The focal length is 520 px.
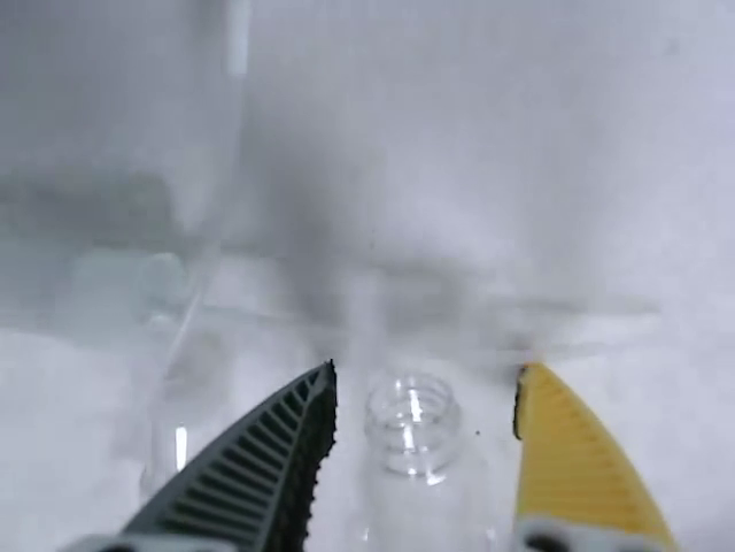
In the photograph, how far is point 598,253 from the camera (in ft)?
0.36

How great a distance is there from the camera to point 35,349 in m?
0.12

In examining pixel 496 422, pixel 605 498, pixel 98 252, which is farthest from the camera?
pixel 496 422

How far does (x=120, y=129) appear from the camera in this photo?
0.10 metres

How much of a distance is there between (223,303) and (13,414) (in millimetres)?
66

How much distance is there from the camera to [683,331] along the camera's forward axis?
4.71 inches

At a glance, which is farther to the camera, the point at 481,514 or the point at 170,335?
the point at 481,514

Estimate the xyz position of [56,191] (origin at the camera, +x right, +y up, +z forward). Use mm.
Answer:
(-61, 17, 102)

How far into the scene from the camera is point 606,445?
93 mm

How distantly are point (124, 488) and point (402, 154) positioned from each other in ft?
0.38

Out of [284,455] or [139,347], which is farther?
[139,347]

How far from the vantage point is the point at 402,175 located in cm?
10.2

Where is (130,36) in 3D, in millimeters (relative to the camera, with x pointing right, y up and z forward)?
(-40, 41, 88)

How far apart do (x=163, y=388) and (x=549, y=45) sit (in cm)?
11.0

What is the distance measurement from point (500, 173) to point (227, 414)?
3.36 inches

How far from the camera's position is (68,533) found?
15.2 centimetres

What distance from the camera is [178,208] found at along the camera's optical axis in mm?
103

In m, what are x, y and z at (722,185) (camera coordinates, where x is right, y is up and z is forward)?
(0.071, 0.018, 0.103)

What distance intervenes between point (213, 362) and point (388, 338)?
0.136ft

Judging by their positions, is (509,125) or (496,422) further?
(496,422)

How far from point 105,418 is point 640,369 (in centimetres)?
13.2

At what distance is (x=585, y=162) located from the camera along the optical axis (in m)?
0.10

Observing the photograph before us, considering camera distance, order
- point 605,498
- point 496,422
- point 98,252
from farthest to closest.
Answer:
1. point 496,422
2. point 98,252
3. point 605,498
